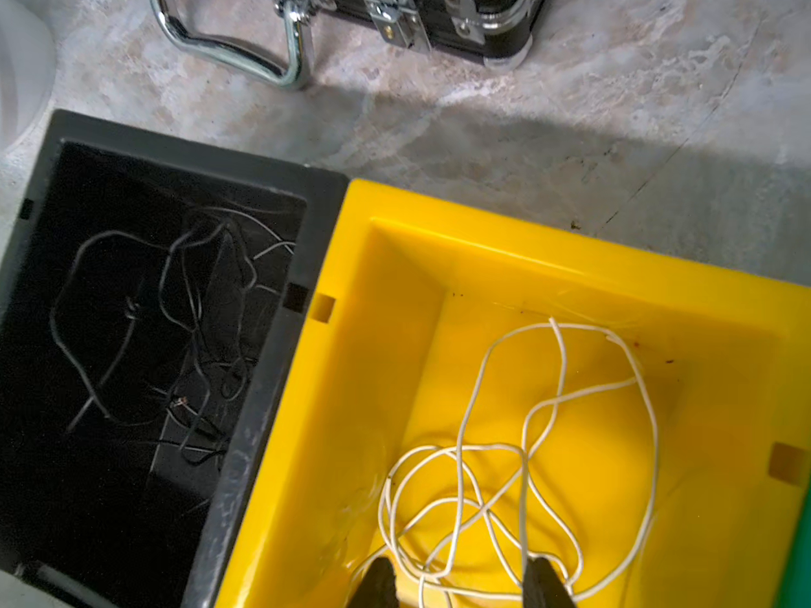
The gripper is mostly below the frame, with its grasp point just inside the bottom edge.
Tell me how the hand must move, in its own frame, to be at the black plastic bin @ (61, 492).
Left: 150 mm, down: 40 mm, forward: 63 mm

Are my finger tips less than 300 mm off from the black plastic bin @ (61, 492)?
Yes

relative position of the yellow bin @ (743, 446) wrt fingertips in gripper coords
Right: 66 mm, up: 21 mm, forward: 15 mm

